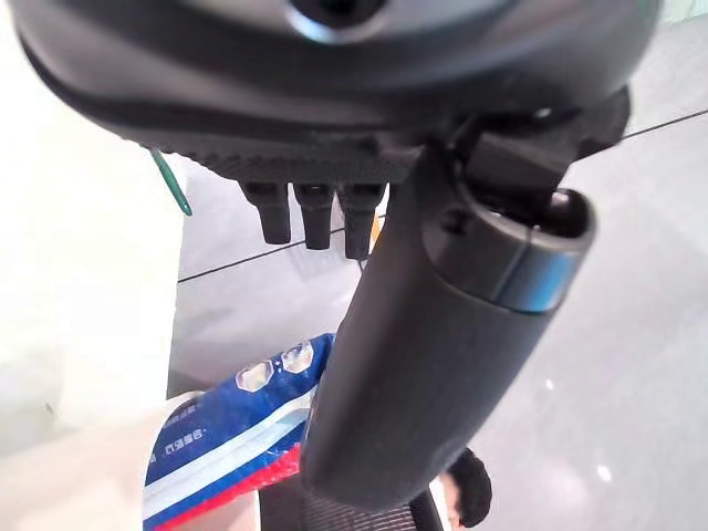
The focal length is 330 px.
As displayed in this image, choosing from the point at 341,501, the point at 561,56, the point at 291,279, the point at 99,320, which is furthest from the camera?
the point at 291,279

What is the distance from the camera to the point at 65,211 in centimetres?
25.5

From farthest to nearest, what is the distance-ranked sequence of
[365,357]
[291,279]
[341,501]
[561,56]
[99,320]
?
[291,279], [99,320], [341,501], [365,357], [561,56]

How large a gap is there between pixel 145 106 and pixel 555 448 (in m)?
1.14

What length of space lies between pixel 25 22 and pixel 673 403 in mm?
1335

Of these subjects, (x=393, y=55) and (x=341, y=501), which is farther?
(x=341, y=501)

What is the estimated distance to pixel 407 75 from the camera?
1.66 inches

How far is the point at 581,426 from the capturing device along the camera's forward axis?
2.940 feet

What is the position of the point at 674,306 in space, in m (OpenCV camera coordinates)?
(0.839, 0.079, 0.865)

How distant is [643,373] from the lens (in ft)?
2.92

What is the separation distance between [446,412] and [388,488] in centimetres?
3.2

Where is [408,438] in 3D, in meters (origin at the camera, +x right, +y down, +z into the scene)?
(0.012, 0.034, 0.070)

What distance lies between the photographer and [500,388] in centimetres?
6.0

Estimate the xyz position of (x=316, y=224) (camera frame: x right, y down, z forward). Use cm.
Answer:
(-1.7, -2.5, 15.6)

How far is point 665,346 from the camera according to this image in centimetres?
88.6

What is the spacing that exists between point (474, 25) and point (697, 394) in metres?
1.35

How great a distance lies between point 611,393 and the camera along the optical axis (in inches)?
35.01

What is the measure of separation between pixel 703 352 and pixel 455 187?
129.4 cm

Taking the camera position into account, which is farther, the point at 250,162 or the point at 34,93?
the point at 34,93

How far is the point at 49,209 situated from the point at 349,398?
0.935ft

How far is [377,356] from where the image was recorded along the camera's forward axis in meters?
0.06

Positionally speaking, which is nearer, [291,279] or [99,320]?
[99,320]

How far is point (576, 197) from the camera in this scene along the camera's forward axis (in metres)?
0.05
